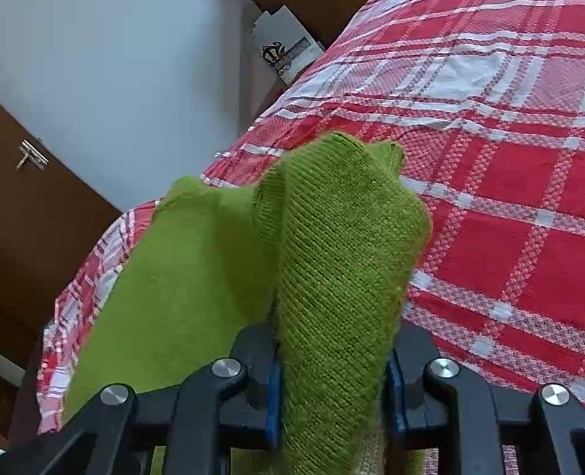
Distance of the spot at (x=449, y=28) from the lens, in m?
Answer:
The depth is 0.218 metres.
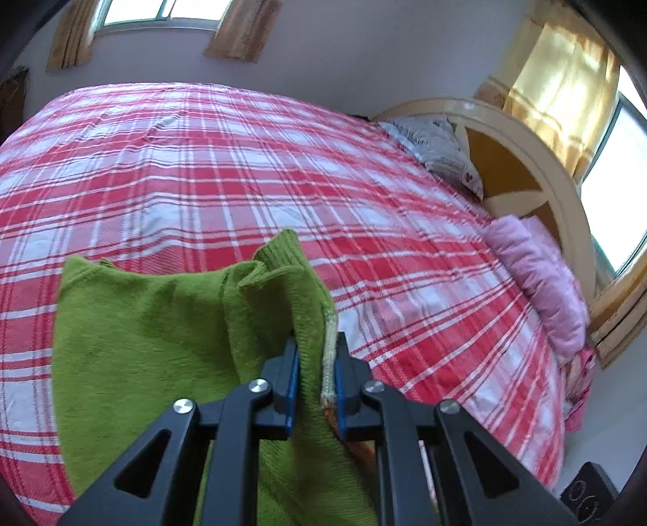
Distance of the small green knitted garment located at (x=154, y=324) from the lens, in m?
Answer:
The depth is 0.148 metres.
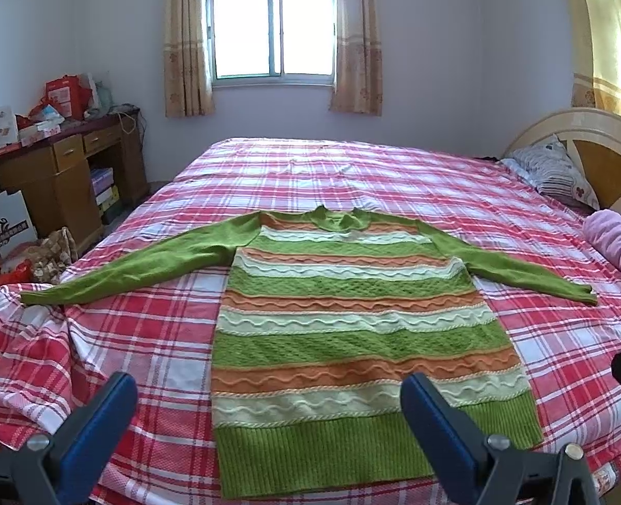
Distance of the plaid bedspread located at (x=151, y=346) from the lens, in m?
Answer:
The depth is 0.341 metres.
